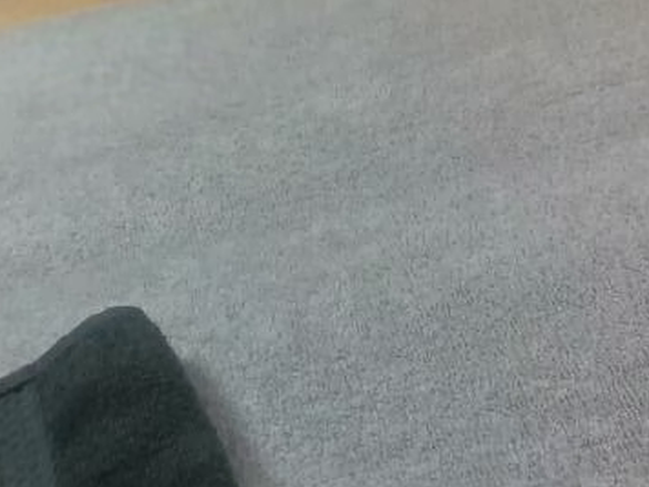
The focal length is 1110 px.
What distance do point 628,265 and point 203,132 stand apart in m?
0.216

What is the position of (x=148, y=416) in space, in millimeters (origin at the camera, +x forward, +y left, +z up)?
(378, 60, -59)

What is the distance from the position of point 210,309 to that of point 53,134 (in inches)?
6.34

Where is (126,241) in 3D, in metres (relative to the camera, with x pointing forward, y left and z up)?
(0.487, 0.086, 0.001)

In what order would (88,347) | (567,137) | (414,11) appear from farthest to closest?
(414,11) > (567,137) > (88,347)

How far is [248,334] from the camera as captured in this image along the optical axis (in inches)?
17.04

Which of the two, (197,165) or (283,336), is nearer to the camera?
(283,336)

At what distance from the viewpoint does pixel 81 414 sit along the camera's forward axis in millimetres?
383

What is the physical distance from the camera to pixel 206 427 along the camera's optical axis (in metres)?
0.377

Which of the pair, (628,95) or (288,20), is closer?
(628,95)

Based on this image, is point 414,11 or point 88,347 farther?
point 414,11

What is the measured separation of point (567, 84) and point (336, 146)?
11.2 centimetres

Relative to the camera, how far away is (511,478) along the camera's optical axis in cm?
36.3

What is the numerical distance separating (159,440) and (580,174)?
0.709 feet

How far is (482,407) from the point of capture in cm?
38.8

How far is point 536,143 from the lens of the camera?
0.493 meters

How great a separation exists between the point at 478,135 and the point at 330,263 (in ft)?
0.326

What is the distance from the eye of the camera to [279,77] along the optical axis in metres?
0.564

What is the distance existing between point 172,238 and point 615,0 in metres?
0.256

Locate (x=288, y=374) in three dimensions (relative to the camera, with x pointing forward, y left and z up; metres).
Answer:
(0.414, 0.013, -0.049)

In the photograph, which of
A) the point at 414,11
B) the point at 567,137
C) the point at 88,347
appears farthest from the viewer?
the point at 414,11

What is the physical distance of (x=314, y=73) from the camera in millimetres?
560

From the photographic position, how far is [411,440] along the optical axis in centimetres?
38.2
